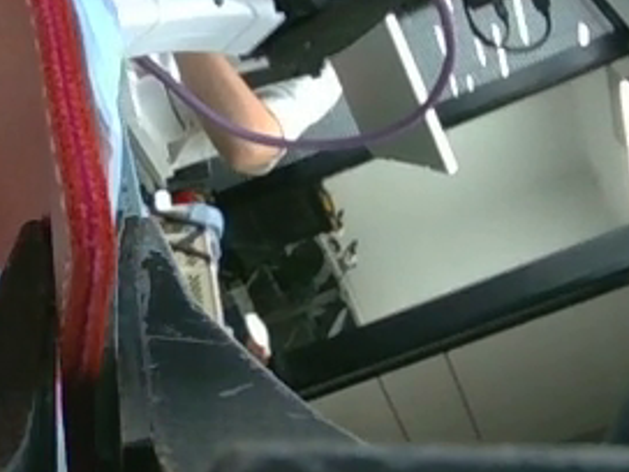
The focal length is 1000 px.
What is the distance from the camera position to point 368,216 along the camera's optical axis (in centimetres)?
553.0

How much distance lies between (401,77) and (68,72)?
103.1 cm

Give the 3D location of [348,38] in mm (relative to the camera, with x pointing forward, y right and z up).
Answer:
(610, 19, 119)

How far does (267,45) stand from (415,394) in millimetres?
4139

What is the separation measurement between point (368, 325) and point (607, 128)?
1.480 metres

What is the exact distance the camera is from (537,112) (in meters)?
5.281

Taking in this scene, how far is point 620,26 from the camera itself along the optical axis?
4.962 meters

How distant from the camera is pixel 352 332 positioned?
4.878 m

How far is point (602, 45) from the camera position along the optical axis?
5.012 metres

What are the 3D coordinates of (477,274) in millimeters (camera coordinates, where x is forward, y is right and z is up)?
(5051, 733, -162)

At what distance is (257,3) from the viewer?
1.883ft

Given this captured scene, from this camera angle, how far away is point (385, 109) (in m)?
1.197

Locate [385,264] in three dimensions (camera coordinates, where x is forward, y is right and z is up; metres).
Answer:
(5.313, 0.326, -0.132)

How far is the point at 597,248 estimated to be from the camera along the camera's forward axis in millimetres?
4663

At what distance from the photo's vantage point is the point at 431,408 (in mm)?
4649
